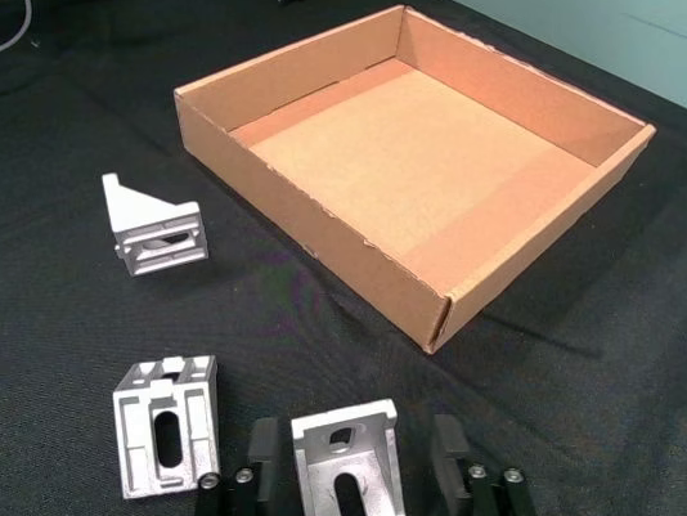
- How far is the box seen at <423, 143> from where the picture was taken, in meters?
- around 0.338 m
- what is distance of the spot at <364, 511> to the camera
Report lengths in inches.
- around 6.8 in
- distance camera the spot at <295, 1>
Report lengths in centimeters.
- around 47.1 cm
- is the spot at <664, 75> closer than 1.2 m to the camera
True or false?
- true
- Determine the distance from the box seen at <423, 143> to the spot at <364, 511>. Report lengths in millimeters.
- around 236 mm
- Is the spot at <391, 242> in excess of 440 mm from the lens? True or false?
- false
